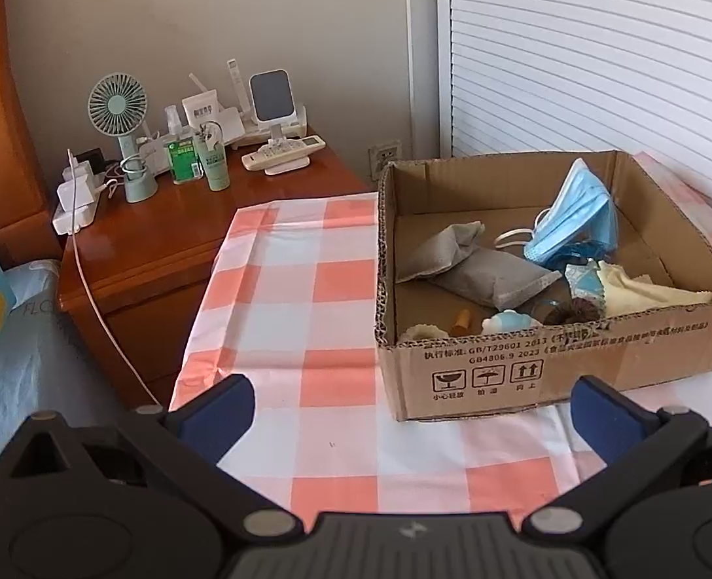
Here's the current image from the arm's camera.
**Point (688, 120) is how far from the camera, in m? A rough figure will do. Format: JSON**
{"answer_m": 0.49}

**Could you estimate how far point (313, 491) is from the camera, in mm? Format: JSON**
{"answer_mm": 294}

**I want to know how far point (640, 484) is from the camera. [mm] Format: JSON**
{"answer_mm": 63}

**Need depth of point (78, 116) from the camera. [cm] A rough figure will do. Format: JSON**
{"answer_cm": 81}

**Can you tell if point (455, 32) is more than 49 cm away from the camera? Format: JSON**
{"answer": true}

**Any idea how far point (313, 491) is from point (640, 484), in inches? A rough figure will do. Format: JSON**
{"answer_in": 10}

